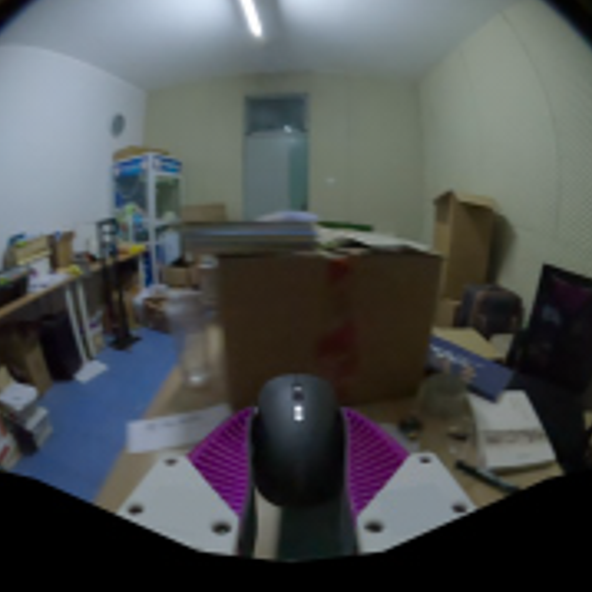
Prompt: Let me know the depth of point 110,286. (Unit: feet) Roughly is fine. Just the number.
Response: 8

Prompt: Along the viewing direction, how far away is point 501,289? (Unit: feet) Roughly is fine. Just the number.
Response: 5

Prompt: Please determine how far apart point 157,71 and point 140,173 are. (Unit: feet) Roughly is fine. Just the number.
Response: 5

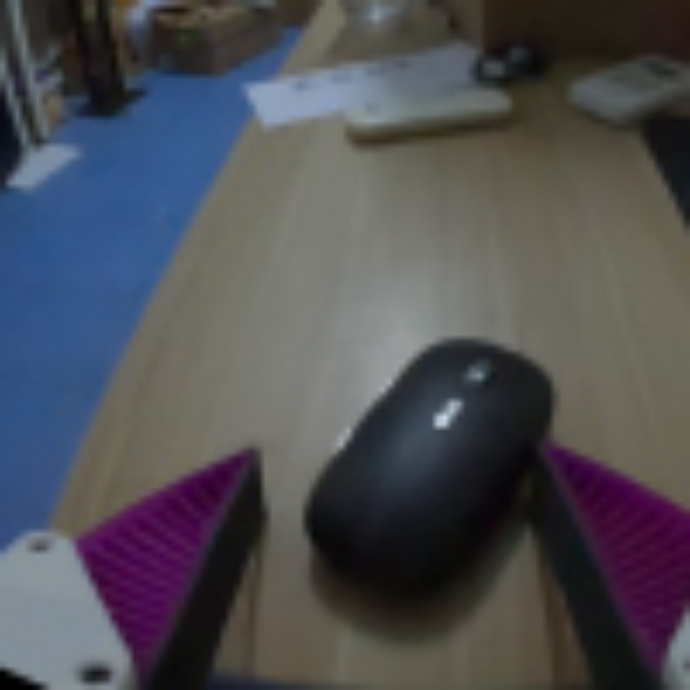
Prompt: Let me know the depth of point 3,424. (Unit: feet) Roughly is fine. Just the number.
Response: 4

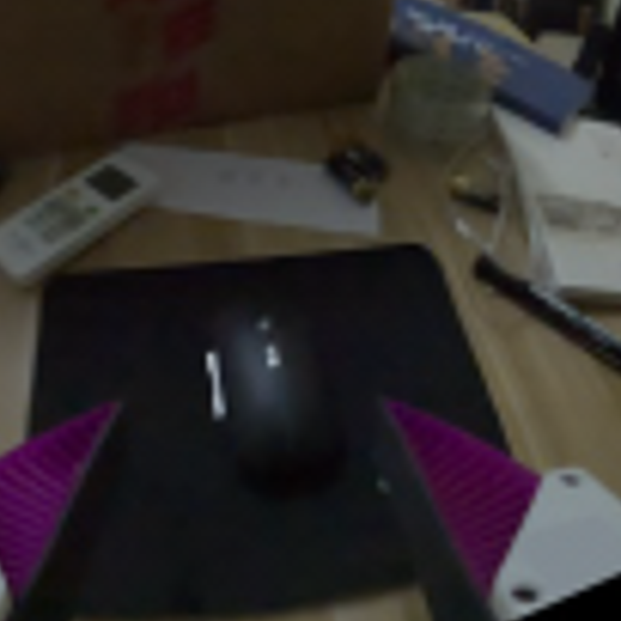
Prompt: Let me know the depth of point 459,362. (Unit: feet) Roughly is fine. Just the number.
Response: 1

